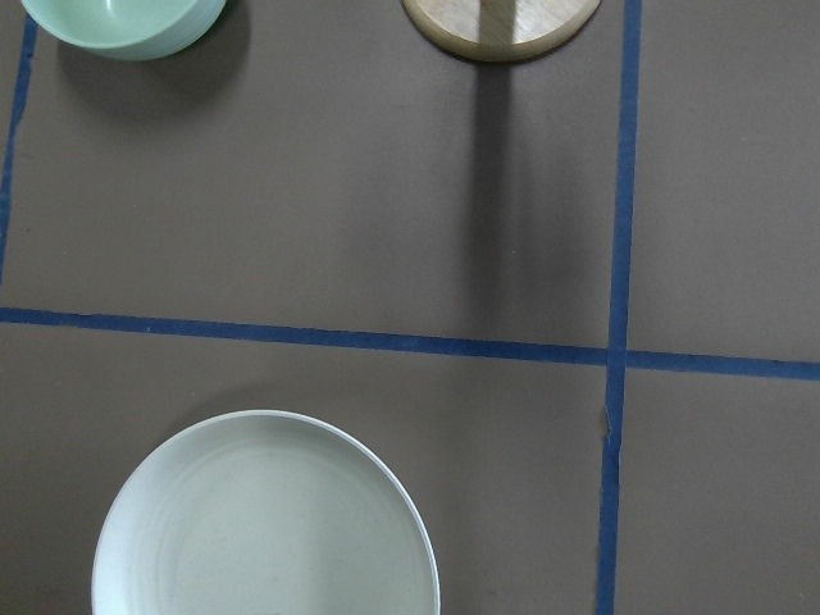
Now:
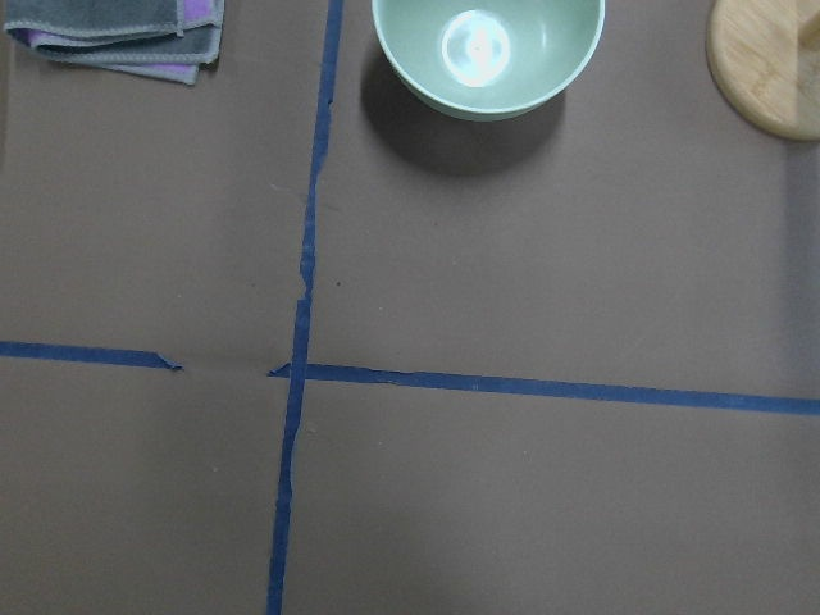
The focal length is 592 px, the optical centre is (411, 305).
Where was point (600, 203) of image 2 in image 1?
[276, 140]
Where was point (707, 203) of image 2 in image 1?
[388, 134]
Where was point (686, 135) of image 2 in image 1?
[368, 63]
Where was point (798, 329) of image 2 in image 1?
[480, 269]
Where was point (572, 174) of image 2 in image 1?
[250, 112]
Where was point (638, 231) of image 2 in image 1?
[314, 168]
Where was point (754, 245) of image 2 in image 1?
[435, 178]
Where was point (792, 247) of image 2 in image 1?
[478, 179]
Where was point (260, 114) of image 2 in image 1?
out of view
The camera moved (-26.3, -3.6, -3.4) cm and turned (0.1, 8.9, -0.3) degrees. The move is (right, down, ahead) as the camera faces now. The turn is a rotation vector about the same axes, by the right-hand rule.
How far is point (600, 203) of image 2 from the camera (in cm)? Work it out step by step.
In image 1: (276, 140)
Lens distortion: small
Corrected for the turn = (276, 140) rotated by (-0.1, -8.9, 0.3) degrees = (176, 132)
Disparity in x = 176 - 600 = -424 px
Pixels from centre = 176 - 411 = -235 px
Depth = (focal length * move right - pixels from centre * move ahead) / disparity = (592 * (-26.3) - (-235) * (-3.4)) / (-424) = (-15569.6 - 799) / (-424) = -16368.6 / (-424) = 38.6 cm
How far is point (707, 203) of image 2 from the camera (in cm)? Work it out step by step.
In image 1: (388, 134)
Lens distortion: small
Corrected for the turn = (388, 134) rotated by (-0.1, -8.9, 0.3) degrees = (296, 132)
Disparity in x = 296 - 707 = -411 px
Pixels from centre = 296 - 411 = -115 px
Depth = (focal length * move right - pixels from centre * move ahead) / disparity = (592 * (-26.3) - (-115) * (-3.4)) / (-411) = (-15569.6 - 391) / (-411) = -15960.6 / (-411) = 38.8 cm
